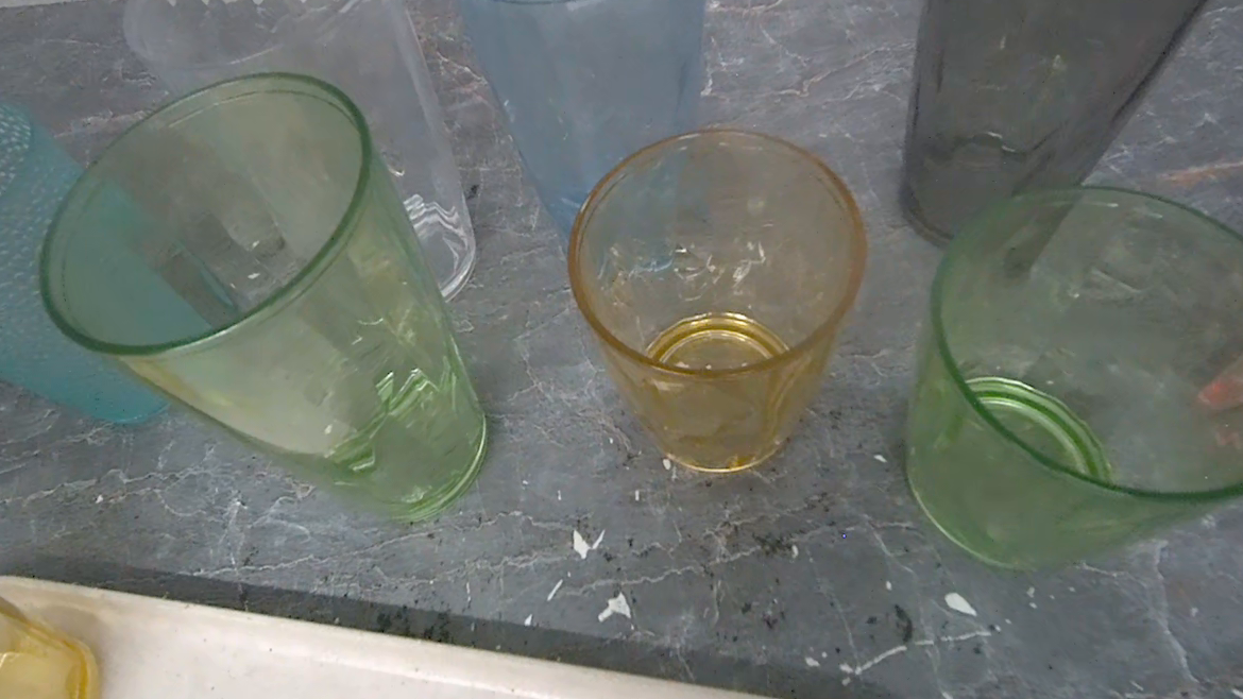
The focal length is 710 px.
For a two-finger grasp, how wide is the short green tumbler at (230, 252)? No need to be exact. ~7 cm.
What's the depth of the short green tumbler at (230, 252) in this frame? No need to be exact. ~21 cm.
